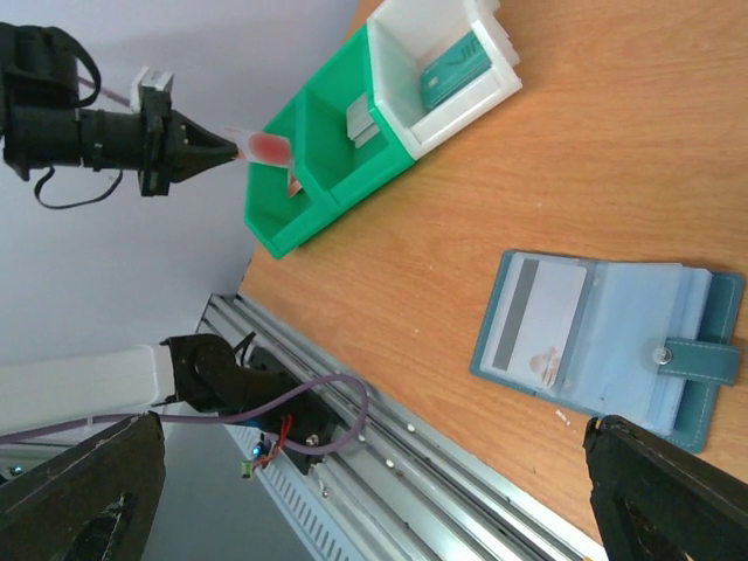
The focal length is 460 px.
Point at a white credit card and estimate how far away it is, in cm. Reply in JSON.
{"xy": [541, 292], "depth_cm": 33.0}
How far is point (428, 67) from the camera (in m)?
0.505
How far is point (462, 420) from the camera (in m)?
0.360
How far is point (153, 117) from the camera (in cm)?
44.4
